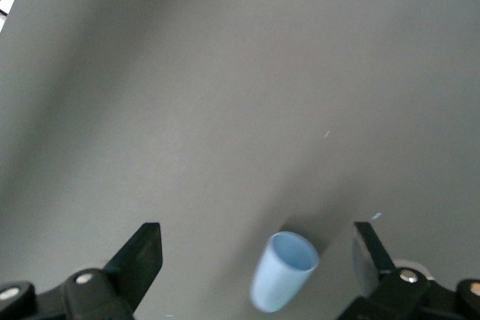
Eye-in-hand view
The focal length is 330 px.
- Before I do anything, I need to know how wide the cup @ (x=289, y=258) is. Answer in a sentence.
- To fit around the cup @ (x=289, y=258), the fingers should spread 75 mm.
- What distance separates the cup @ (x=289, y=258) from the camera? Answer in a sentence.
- The estimated depth of the cup @ (x=289, y=258) from the camera is 518 mm.
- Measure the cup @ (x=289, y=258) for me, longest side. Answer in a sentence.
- In the real world, the longest dimension of the cup @ (x=289, y=258) is about 139 mm.
